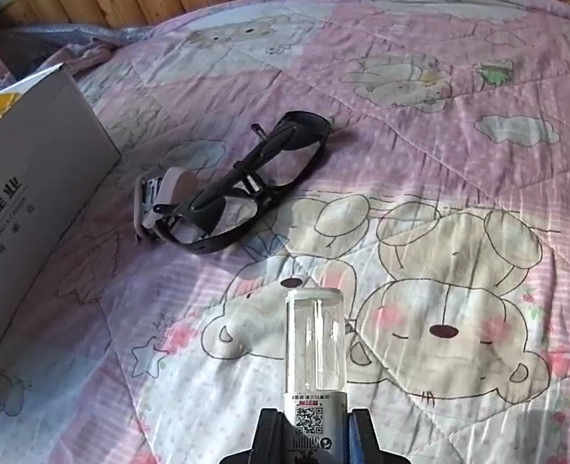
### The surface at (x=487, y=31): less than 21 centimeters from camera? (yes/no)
No.

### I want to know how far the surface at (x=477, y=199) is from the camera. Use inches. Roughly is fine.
The camera is 9 inches from the surface at (x=477, y=199).

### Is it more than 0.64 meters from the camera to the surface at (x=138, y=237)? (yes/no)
No.

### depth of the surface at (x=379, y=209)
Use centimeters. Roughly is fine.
The camera is 25 centimeters from the surface at (x=379, y=209).

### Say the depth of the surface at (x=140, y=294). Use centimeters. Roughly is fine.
Around 26 centimeters.

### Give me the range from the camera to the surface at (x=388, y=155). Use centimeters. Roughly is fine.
I'd estimate 29 centimeters.

